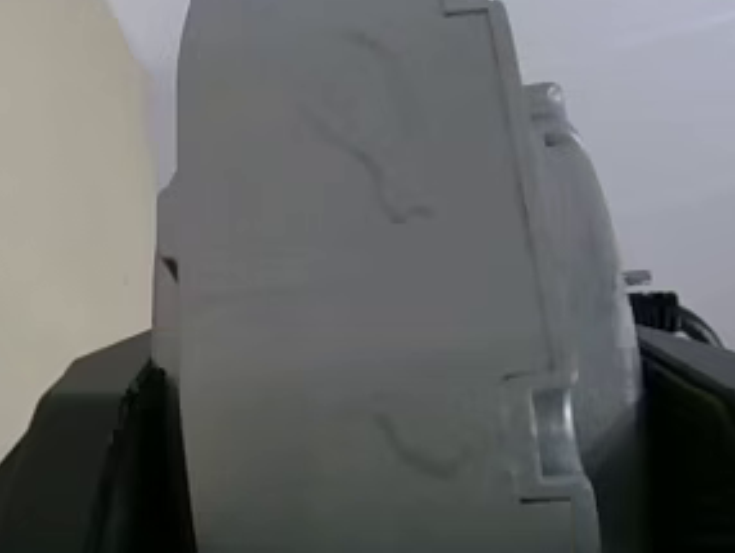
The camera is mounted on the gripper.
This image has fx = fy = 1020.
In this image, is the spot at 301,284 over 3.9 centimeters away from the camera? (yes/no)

yes

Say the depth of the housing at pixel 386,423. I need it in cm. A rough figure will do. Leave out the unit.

8

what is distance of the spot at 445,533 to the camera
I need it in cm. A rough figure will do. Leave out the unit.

7

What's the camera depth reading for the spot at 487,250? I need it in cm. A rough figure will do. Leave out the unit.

8

